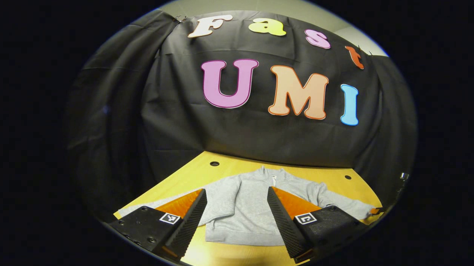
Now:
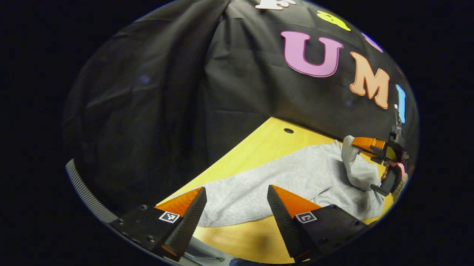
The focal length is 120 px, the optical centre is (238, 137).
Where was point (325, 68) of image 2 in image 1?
[238, 97]
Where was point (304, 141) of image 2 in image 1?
[225, 172]
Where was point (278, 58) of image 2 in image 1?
[198, 95]
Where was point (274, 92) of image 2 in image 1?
[198, 129]
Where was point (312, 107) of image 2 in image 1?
[234, 137]
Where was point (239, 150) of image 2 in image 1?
[160, 187]
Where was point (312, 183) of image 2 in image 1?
[213, 213]
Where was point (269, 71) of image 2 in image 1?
[191, 110]
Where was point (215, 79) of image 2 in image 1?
[150, 122]
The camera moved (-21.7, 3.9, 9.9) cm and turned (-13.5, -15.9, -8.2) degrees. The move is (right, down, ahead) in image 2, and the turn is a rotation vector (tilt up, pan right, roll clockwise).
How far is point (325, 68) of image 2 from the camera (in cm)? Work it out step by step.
Same point in image 1: (238, 97)
Lens distortion: too large to triangulate
Depth by eye ~ 37.7 cm
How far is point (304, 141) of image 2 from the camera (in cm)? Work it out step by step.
Same point in image 1: (225, 172)
Lens distortion: too large to triangulate
Depth by eye ~ 47.0 cm
